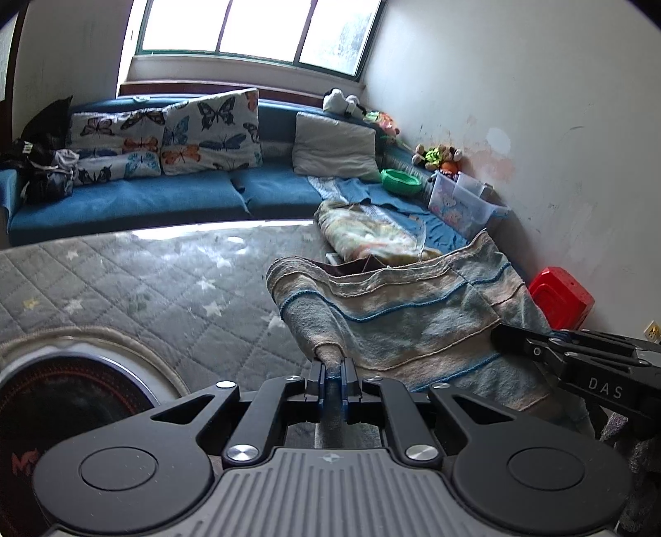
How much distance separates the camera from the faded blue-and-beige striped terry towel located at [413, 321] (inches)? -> The camera is 8.0 inches from the faded blue-and-beige striped terry towel located at [413, 321].
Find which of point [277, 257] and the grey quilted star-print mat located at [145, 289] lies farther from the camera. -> Point [277, 257], it's more distant.
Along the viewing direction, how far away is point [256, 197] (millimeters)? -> Around 1303 millimeters.
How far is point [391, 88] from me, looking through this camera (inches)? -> It's roughly 81.1 inches from the lens.
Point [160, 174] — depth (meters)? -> Roughly 1.270 meters.
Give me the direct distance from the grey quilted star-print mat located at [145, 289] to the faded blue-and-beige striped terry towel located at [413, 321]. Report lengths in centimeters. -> Somewhere around 30.6 centimeters.
